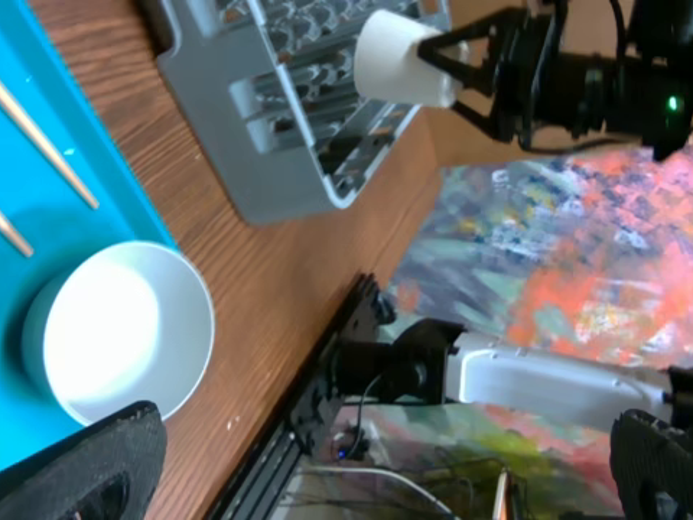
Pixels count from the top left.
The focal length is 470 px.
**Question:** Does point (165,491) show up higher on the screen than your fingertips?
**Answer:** no

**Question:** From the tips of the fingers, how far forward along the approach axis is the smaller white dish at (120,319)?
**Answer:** 20.5 centimeters

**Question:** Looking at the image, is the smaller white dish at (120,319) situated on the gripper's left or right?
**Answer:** left

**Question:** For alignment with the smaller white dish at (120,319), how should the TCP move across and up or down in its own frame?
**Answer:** left 18.9 centimeters, down 10.9 centimeters

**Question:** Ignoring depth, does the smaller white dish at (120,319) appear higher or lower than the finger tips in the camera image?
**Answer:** higher

